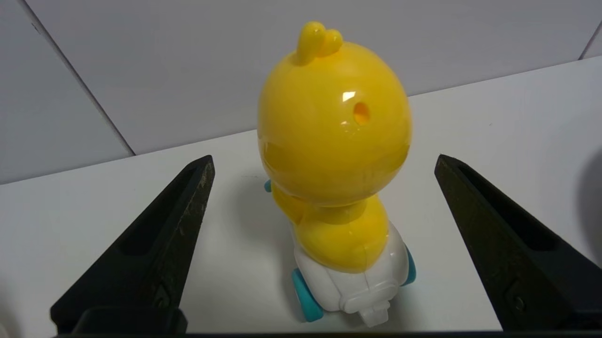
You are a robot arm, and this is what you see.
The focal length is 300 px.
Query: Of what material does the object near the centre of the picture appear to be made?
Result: It appears to be made of glossy, hard plastic.
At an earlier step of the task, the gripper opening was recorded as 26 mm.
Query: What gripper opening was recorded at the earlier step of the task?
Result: The recorded gripper opening was 26 mm.
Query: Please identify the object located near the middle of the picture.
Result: It appears to be a toy duck.
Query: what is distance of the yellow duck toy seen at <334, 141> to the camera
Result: 8.3 centimeters.
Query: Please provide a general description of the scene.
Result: A yellow toy duck with a white lower body and teal parts rests on a plain, pale surface, with a light grey vertical surface behind it. Two black gripper fingers extend into view from the lower left and lower right, on either side of the toy.
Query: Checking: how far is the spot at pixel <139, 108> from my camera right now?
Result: 23.3 centimeters.
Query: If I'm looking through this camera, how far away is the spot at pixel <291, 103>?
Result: 8.5 centimeters.
